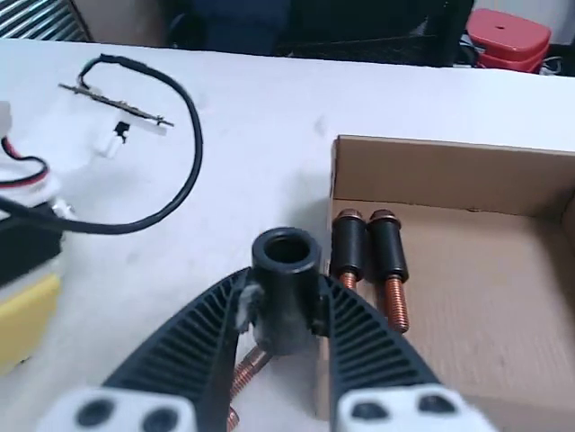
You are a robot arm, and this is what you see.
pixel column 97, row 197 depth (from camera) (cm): 28.4
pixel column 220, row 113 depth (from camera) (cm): 35.2
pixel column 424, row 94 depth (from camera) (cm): 37.6
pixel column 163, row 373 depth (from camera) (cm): 8.7
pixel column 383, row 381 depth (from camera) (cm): 8.5
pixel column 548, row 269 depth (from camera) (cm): 24.4
